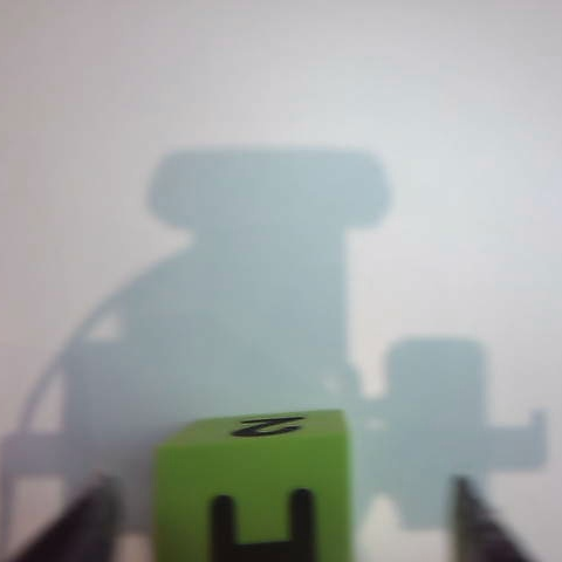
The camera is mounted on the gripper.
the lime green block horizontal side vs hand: Left
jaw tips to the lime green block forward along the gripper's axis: 3.0 centimetres
